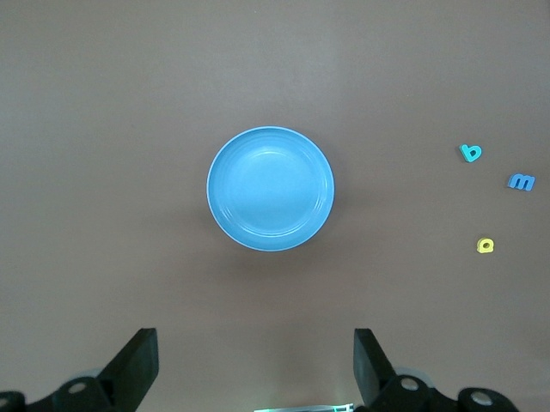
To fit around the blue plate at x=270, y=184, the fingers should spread 0.196m.
